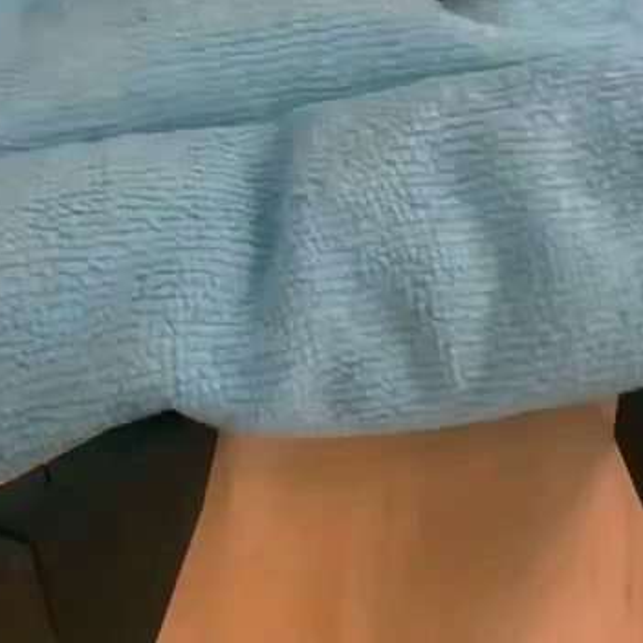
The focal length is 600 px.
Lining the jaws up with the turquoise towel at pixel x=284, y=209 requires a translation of 26 millimeters left and 38 millimeters up.
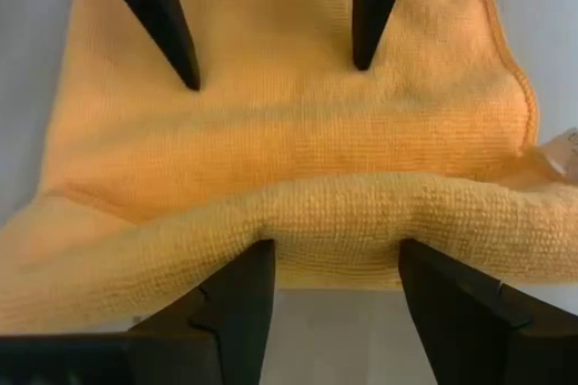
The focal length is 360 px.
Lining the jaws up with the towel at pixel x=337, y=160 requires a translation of 1 millimeter left and 19 millimeters up.
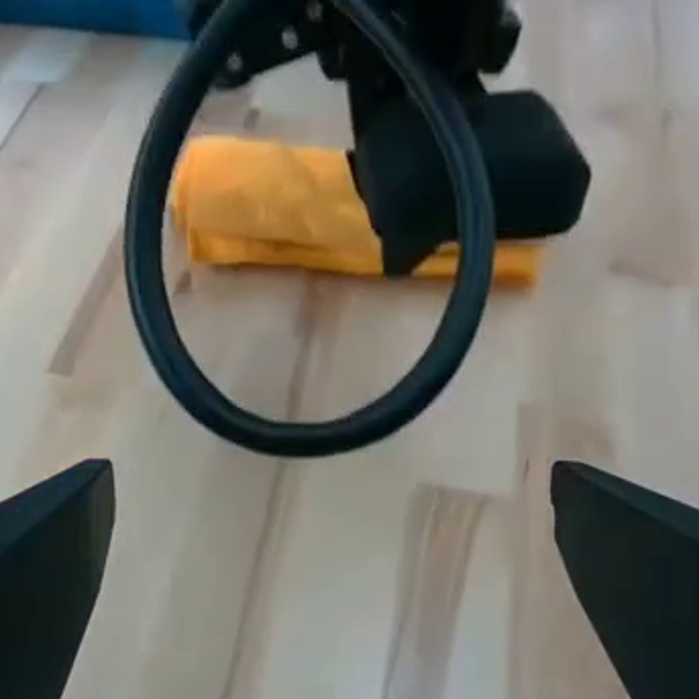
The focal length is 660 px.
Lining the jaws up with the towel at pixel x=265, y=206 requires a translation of 15 millimeters left and 21 millimeters up.
